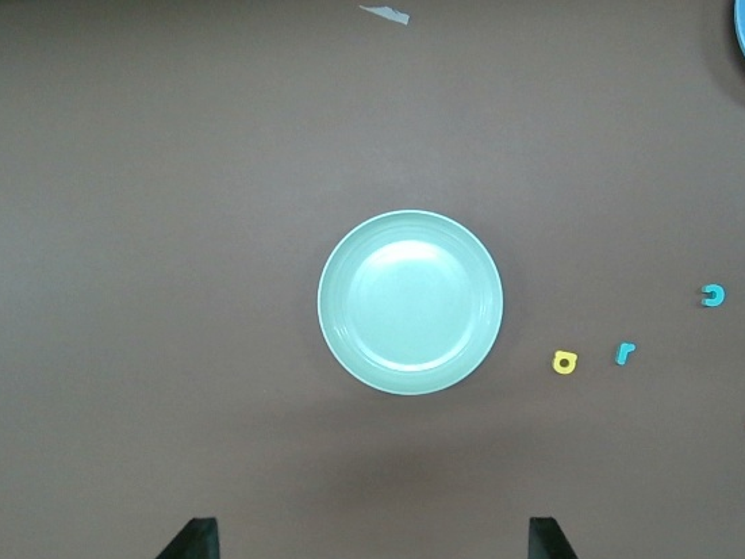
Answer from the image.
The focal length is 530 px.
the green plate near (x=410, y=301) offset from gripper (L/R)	1.2 centimeters right
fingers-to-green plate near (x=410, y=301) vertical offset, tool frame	5.8 centimeters up
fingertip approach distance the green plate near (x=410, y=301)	41.8 centimeters
